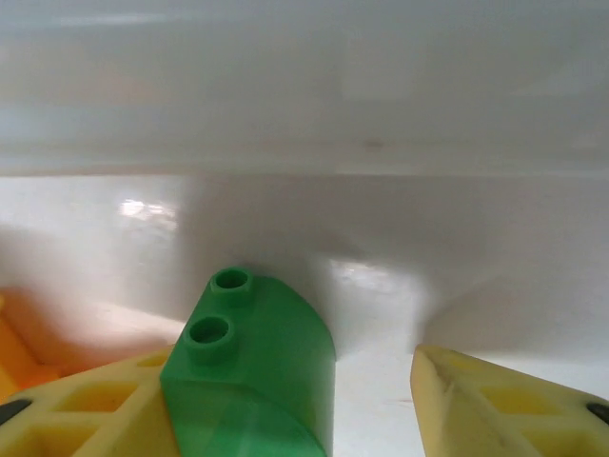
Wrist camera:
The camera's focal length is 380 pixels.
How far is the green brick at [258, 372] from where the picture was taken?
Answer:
Around 0.068 m
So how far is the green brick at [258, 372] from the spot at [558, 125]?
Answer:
Around 0.071 m
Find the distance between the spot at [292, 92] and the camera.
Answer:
Around 0.070 m
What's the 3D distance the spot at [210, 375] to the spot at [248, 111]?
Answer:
Around 0.049 m
